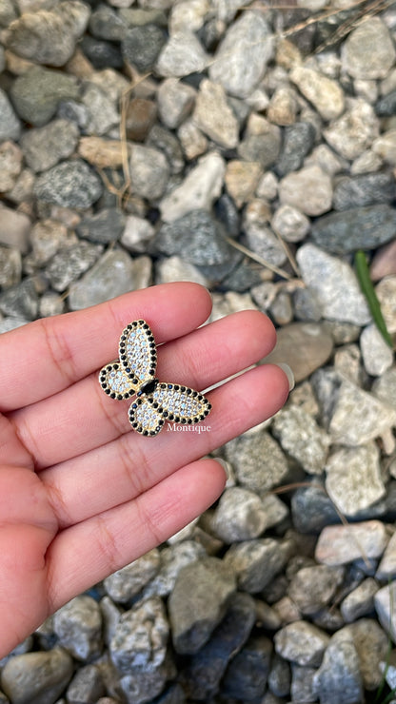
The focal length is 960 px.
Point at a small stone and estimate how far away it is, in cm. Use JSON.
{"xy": [199, 602], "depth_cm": 25.3}
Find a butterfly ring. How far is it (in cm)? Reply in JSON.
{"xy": [148, 385], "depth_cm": 22.9}
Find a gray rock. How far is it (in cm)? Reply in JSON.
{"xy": [219, 649], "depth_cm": 25.7}
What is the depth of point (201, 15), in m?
0.312
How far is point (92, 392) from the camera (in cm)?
23.4
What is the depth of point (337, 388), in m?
0.293
